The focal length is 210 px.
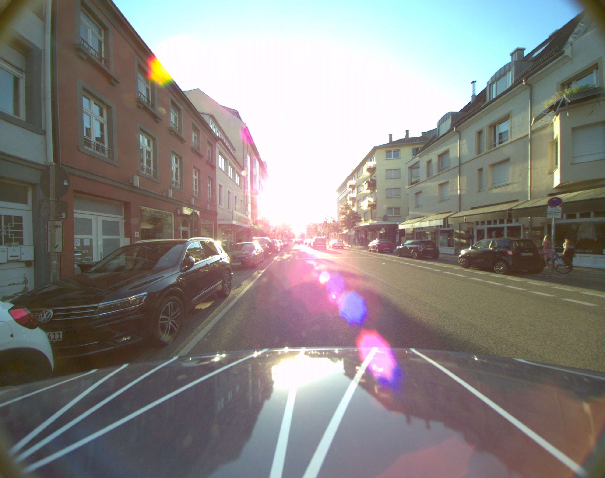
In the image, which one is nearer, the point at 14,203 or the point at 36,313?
the point at 36,313

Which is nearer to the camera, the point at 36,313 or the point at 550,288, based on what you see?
the point at 36,313

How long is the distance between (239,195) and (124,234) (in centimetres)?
1711

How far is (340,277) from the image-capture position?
8.76 metres

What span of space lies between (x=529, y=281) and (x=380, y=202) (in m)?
27.8

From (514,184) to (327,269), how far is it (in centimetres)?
1281

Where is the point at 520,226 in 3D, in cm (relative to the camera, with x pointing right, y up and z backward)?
(1313, 92, -1286)

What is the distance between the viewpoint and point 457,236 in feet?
58.0

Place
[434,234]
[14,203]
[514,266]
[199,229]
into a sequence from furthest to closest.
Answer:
[434,234], [199,229], [514,266], [14,203]

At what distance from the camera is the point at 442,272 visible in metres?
10.3

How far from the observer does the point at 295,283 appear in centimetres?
783

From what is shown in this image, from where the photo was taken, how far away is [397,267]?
38.2 ft

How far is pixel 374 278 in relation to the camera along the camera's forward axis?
27.8 feet

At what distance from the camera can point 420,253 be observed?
15.3m

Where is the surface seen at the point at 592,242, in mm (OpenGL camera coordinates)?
(16102, -66, -11863)

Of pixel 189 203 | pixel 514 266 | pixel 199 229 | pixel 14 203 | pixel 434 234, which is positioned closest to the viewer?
pixel 14 203

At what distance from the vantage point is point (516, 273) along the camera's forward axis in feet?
28.5

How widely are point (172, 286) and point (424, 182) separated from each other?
24.6 metres

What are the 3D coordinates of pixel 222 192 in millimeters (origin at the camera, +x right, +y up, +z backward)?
(-7325, 4436, -19168)

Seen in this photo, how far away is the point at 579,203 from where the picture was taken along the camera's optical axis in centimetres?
906

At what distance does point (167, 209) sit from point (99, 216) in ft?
11.3

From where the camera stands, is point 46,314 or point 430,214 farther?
point 430,214

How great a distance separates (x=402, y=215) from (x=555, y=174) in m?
23.4
